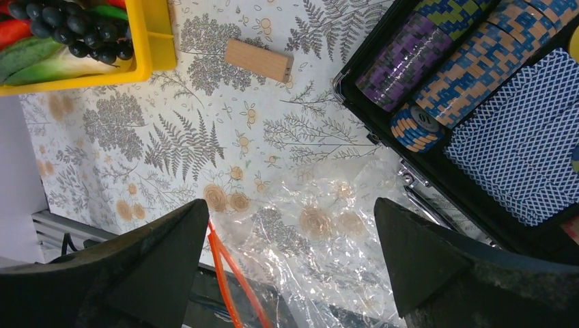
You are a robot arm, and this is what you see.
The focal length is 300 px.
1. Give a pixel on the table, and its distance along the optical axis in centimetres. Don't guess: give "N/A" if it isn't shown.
(205, 137), 38.2 cm
